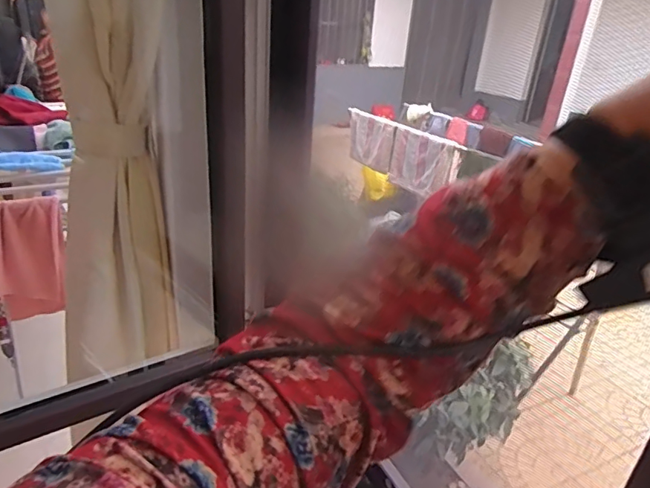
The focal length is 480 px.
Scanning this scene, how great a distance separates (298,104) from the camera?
792 millimetres

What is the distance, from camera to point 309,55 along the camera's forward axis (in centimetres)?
76.2

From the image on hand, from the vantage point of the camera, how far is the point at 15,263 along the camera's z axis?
141.1 cm

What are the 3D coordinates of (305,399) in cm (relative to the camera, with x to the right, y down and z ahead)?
(-1.0, 7.7, 24.0)

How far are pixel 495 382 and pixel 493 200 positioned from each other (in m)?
1.68

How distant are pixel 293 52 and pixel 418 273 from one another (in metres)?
0.61

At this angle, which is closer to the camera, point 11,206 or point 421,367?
point 421,367

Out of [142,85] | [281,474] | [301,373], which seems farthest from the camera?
[142,85]

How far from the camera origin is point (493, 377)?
5.827 feet

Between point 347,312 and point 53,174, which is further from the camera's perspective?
point 53,174

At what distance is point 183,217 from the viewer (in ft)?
3.02

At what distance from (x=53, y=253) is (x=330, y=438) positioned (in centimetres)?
151.9

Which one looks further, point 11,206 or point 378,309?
point 11,206

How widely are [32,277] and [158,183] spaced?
0.87 meters

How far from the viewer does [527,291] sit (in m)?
0.26

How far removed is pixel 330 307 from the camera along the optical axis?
268mm

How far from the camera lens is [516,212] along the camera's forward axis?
0.25 meters

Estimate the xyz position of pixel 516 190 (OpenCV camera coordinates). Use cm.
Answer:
(9.6, -2.7, 25.2)

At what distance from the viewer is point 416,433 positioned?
66.77 inches

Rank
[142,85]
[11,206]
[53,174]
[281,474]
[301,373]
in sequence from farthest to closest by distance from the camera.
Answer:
[53,174]
[11,206]
[142,85]
[301,373]
[281,474]

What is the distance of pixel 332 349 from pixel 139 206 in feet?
2.45

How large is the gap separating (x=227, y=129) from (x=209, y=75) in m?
0.09

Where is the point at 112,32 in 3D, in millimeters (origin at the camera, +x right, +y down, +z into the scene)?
(-349, -347, 770)
